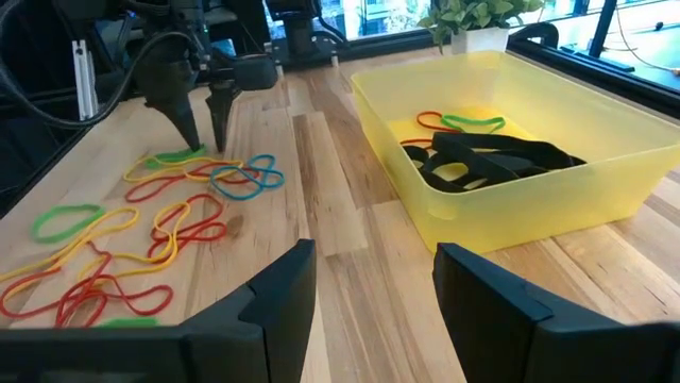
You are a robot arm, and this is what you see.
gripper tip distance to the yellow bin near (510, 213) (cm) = 15
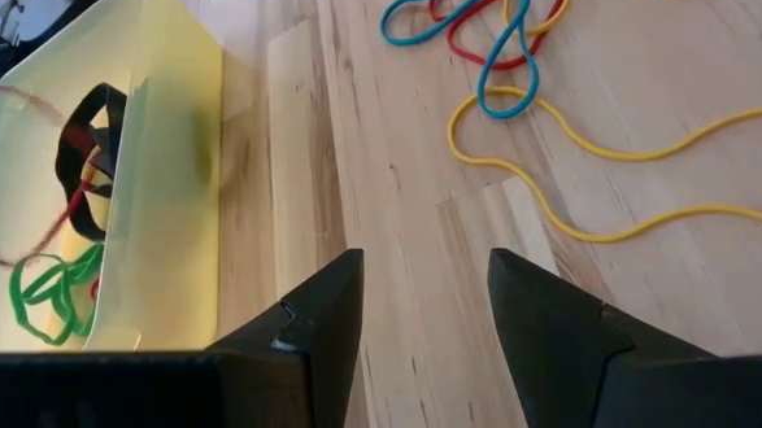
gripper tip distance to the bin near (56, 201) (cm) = 35
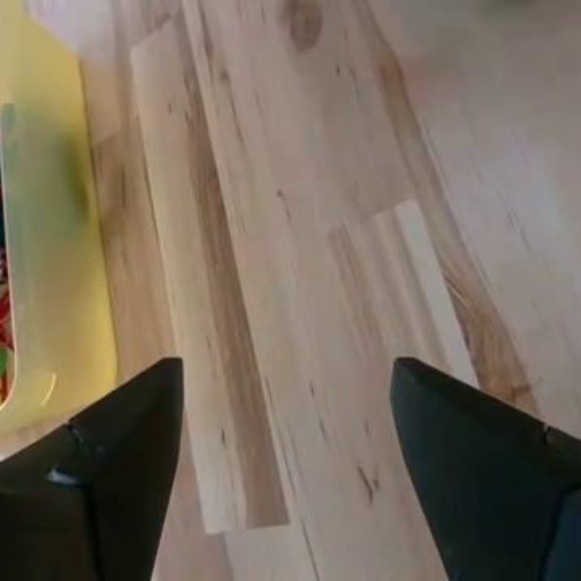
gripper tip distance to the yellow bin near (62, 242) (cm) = 20
